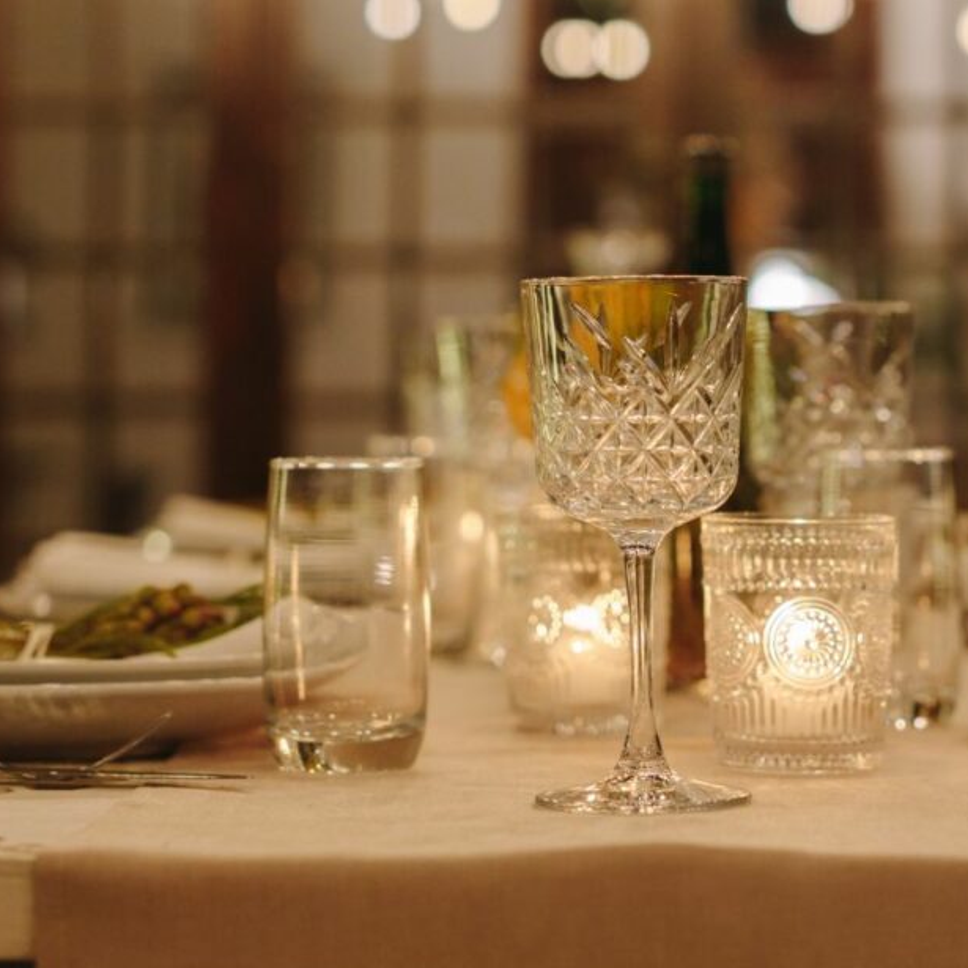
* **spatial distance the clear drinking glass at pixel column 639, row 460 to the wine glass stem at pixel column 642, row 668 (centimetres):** 7.5
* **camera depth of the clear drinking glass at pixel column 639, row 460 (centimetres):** 109.1
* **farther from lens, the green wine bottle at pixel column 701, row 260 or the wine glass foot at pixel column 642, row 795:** green wine bottle
